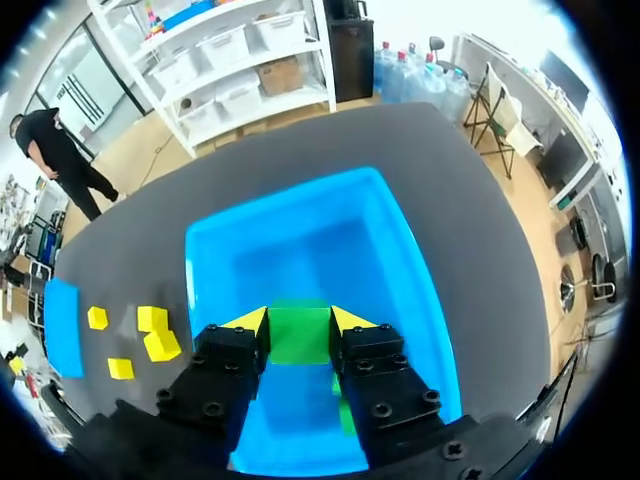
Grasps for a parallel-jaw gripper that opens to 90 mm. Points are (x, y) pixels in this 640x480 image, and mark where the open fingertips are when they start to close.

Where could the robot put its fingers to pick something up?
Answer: [[153, 302], [172, 365]]

